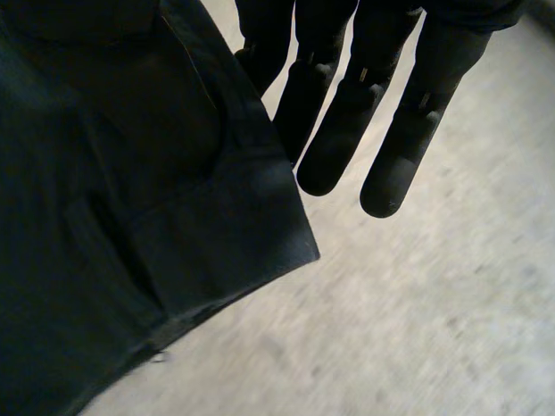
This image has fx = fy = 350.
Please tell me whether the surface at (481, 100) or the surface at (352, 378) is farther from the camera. The surface at (481, 100)
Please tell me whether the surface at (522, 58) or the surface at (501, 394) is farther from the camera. The surface at (522, 58)
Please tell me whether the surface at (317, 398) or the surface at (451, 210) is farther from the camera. The surface at (451, 210)
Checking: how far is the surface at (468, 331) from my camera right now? About 547 millimeters
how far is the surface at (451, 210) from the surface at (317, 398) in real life About 393 millimeters
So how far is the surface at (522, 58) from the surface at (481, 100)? About 194 millimeters
